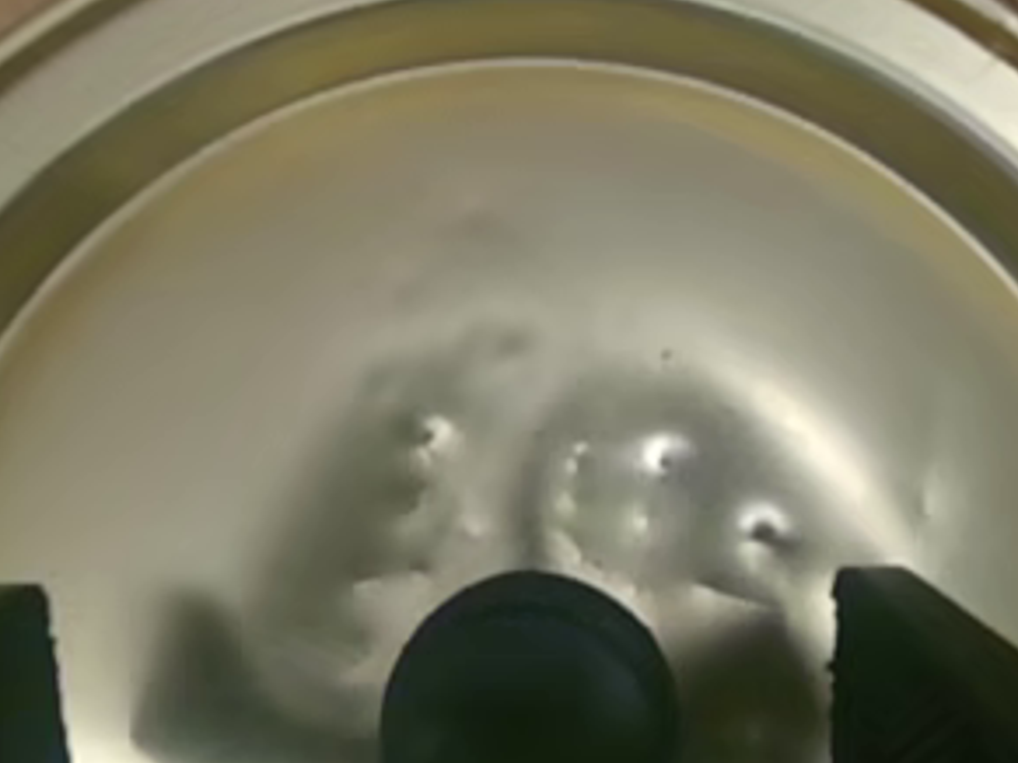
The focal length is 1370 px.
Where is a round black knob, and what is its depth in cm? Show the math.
Location: (533, 698)
Edges: (383, 738), (676, 738)
Size in the image = 676 - 383 = 293 px
Physical size: about 2.6 cm
Depth = focal length * physical size / size in the image = 1370 * 2.6 / 293 = 12.2 cm
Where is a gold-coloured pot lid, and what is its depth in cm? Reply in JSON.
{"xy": [620, 232], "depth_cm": 14.0}
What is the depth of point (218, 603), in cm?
13.3
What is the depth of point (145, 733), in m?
0.13
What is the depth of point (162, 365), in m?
0.14
